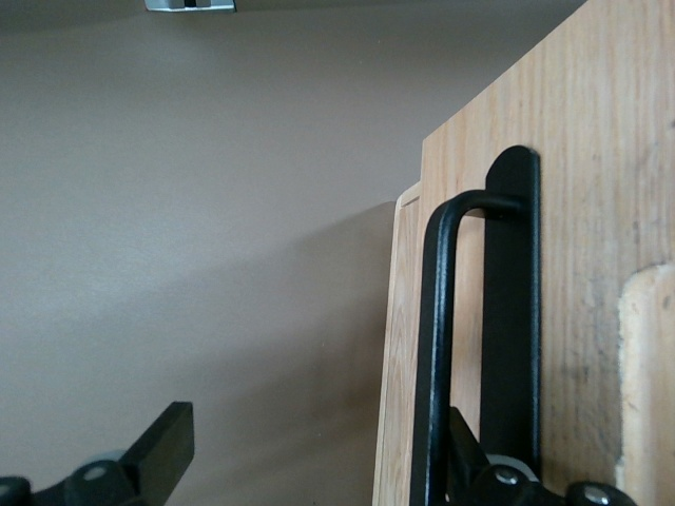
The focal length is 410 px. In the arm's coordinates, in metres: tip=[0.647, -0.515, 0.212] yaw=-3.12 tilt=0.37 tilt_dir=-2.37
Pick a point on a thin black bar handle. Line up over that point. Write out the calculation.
Thin black bar handle: pixel (475, 202)
Spot straight below the gripper: (261, 337)
Offset right in the image ≈ 0.055 m
Offset up in the image ≈ 0.071 m
Image right, in the arm's axes = (cos(yaw), sin(yaw)) = (cos(-3.12), sin(-3.12)) = (-1.000, -0.022)
Image up, in the arm's axes = (-sin(yaw), cos(yaw)) = (0.022, -1.000)
Move = offset right × image right + offset up × image up = 0.055 × (-1.000, -0.022) + 0.071 × (0.022, -1.000) = (-0.053, -0.072) m
Goal = tip + move = (0.647, -0.515) + (-0.053, -0.072) = (0.594, -0.587) m
Distance to move = √((-0.053)² + (-0.072)²) = 0.089 m
Lined up before moving (within 0.02 m)? 0.089 ≥ 0.02, so no
